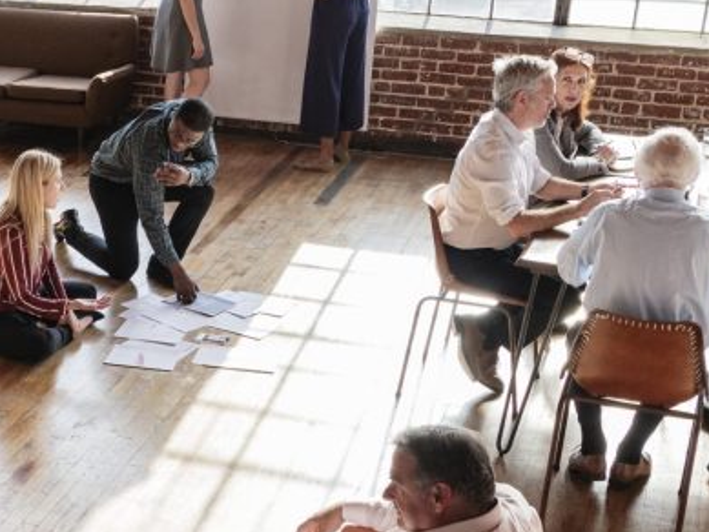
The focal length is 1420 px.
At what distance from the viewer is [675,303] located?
199 inches

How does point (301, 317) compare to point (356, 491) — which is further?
point (301, 317)

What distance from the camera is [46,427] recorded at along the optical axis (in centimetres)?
559

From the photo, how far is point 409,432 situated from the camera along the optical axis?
3.06 metres

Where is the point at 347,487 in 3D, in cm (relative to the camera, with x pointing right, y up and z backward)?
(-3, -82, -528)

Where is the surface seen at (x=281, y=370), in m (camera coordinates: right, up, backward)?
(-0.32, -0.46, -6.27)

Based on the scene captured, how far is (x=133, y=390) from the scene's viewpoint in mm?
6004

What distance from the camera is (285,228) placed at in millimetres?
8182

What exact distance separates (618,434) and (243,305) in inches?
76.3

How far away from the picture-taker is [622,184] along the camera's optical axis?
596 centimetres

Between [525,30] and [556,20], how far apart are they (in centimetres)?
26

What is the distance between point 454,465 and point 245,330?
3776mm

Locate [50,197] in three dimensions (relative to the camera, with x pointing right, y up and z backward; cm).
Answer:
(-131, 30, -606)

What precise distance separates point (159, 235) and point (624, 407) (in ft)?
8.70

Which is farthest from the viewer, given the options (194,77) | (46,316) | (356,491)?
(194,77)

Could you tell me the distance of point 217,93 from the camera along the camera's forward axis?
32.1 feet

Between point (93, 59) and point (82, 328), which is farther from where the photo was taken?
point (93, 59)

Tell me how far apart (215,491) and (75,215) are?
8.68ft

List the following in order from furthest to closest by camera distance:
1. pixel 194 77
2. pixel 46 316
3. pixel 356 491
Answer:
pixel 194 77, pixel 46 316, pixel 356 491

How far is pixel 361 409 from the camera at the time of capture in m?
5.96

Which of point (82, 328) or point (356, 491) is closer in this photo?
point (356, 491)

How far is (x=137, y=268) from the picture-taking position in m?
7.38

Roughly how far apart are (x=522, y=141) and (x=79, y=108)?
4.50 metres
